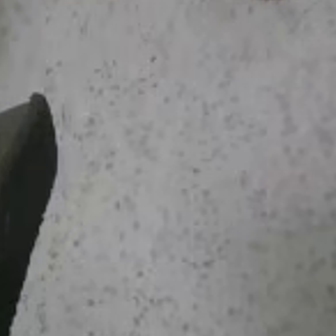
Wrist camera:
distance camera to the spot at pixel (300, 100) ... 37cm.
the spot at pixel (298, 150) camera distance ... 35cm.
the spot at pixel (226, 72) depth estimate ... 38cm.
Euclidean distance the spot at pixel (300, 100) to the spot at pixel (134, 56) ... 9cm.
